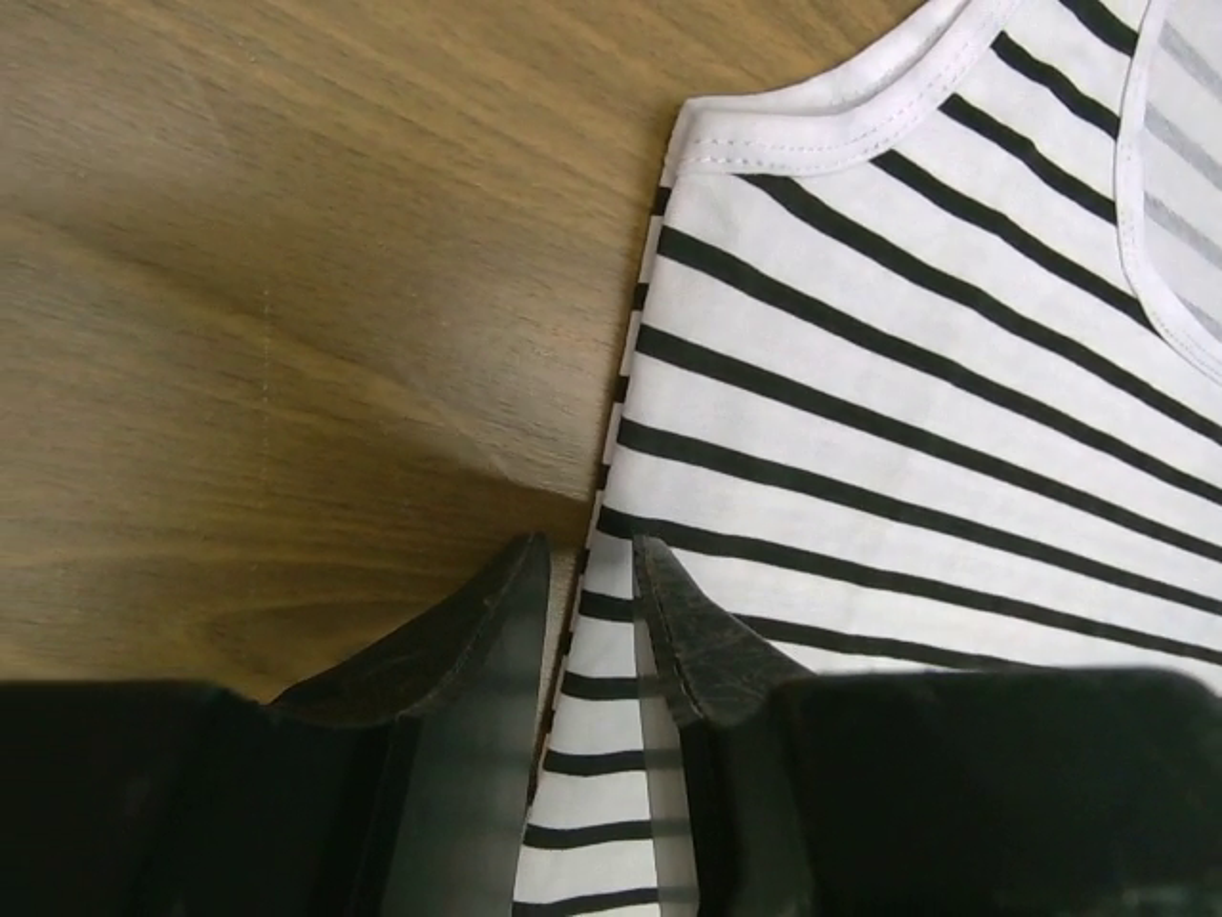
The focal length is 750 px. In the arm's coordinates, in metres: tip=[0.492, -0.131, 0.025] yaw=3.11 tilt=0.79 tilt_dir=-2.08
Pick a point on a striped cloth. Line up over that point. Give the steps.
Striped cloth: pixel (919, 415)
Going straight down, the gripper lands at: (573, 540)
Error right in the picture ~ 0.091 m
Error up in the picture ~ 0.021 m
Picture right, in the arm's axes = (cos(yaw), sin(yaw)) = (cos(3.11), sin(3.11)) = (-1.000, 0.032)
Picture up, in the arm's axes = (-sin(yaw), cos(yaw)) = (-0.032, -1.000)
Move = error right * picture right + error up * picture up = 0.091 * (-1.000, 0.032) + 0.021 * (-0.032, -1.000) = (-0.092, -0.018) m
New position = tip + move = (0.492, -0.131) + (-0.092, -0.018) = (0.400, -0.149) m
Distance to move = sqrt((-0.092)**2 + (-0.018)**2) = 0.094 m
Lined up already (within 0.02 m)? 0.094 >= 0.02, so no
